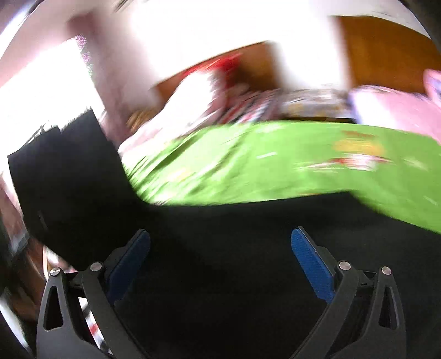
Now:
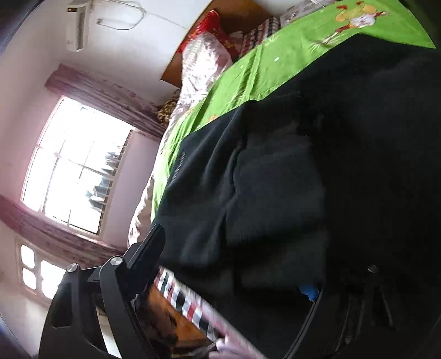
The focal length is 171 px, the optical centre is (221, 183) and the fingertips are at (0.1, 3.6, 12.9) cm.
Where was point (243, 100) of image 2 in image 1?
[216, 179]
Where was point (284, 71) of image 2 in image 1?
[263, 176]
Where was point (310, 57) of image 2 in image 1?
[291, 177]
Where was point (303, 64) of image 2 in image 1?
[281, 180]
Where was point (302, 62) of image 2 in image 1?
[282, 178]
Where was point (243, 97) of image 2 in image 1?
[216, 175]
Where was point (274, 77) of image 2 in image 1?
[251, 177]
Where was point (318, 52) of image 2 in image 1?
[300, 177]
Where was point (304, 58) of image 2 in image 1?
[285, 174]
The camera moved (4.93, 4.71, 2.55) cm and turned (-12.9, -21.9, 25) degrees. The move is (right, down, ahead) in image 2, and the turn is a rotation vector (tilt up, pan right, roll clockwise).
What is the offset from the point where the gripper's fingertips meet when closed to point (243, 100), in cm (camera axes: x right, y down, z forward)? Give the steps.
In image 1: (216, 179)
Lens distortion: too large to triangulate
Depth ~ 26.9 cm
Right of the camera ~ 3.9 cm
Down from the camera ~ -14.3 cm
From the fingertips = (right, down, depth) - fingertips = (3.9, -14.3, 26.9) - (0.1, 3.6, 12.9) = (3.8, -17.9, 14.0) cm
Between the fingers? no
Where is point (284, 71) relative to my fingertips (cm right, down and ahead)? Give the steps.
In image 1: (263, 176)
Lens distortion: too large to triangulate
Depth ~ 20.3 cm
Right of the camera ~ 9.5 cm
Down from the camera ~ -16.8 cm
From the fingertips = (right, down, depth) - fingertips = (9.5, -16.8, 20.3) - (0.1, 3.6, 12.9) = (9.4, -20.4, 7.4) cm
Between the fingers? no
